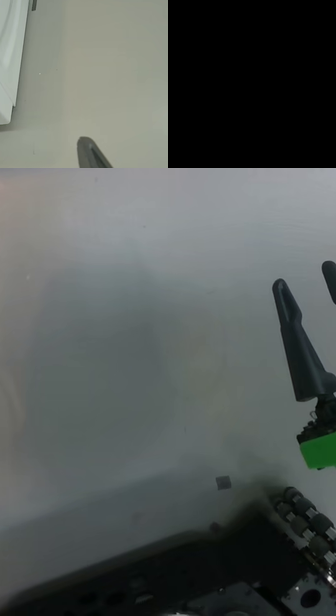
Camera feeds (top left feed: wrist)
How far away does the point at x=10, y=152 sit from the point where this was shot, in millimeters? About 399 mm.
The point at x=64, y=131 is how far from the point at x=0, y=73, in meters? About 0.156 m.
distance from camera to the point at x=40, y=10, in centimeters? About 65.6 cm.
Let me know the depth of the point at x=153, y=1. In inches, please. About 23.7 in.
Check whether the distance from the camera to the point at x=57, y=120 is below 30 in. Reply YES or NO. YES.
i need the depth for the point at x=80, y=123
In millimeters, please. About 421 mm.
